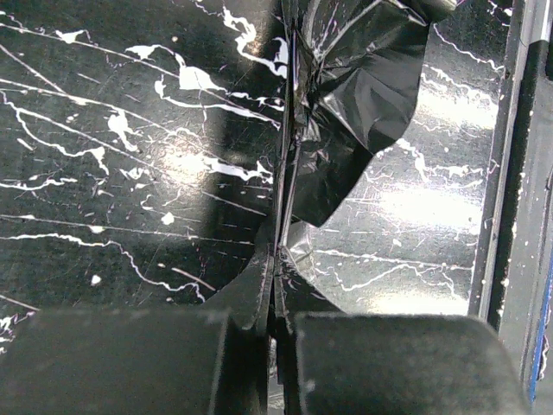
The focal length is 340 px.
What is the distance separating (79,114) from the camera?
17.0cm

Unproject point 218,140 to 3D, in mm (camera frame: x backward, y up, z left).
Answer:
(-198, 41, 35)

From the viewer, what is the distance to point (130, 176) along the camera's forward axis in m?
0.181

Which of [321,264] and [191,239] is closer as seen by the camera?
[191,239]

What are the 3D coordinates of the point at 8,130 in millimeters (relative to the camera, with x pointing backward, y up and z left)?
(-159, 38, 129)

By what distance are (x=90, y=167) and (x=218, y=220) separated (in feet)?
0.240

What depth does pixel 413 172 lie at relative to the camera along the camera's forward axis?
257mm

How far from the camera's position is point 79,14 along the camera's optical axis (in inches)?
6.57

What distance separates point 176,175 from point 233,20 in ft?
0.321

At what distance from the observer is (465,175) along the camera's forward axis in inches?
11.00

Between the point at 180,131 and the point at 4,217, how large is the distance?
0.311 ft

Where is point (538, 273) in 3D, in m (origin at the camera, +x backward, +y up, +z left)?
(-0.323, -0.061, -0.253)

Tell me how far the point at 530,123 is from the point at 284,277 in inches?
12.73

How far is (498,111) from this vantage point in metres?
0.300

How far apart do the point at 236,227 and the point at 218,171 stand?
1.40 inches

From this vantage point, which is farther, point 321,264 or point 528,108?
point 528,108

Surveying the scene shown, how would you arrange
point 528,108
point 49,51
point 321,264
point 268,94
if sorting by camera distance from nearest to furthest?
point 49,51 < point 268,94 < point 321,264 < point 528,108

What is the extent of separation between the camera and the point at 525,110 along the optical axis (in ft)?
1.015

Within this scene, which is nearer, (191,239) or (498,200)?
(191,239)

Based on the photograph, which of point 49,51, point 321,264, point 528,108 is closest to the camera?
point 49,51

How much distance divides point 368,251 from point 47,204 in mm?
200

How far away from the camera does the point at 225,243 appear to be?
20.3 cm

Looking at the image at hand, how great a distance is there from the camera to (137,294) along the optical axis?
7.32 inches
